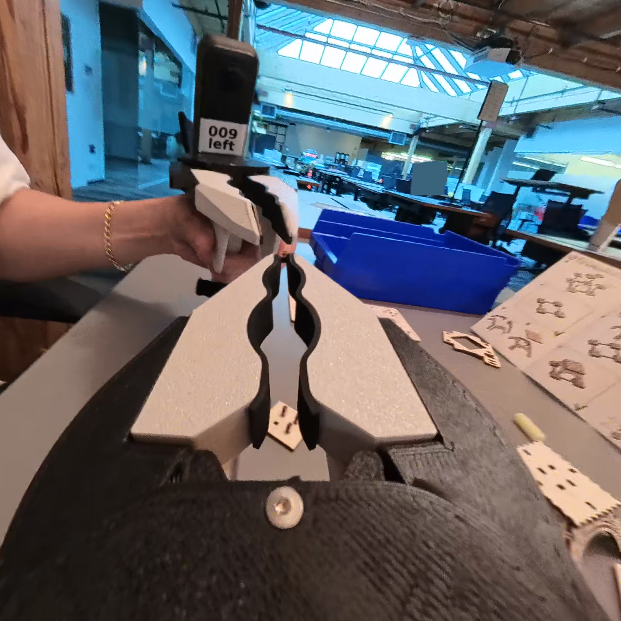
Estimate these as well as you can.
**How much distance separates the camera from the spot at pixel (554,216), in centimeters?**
406.8 centimeters

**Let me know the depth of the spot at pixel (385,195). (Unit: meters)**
4.110 meters

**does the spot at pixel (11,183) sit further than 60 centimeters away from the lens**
No

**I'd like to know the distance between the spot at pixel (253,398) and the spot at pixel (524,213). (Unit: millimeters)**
6223 millimeters

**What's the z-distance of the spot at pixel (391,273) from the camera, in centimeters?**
49.1 centimeters

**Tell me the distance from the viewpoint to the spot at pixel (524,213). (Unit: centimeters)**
511.2 centimeters

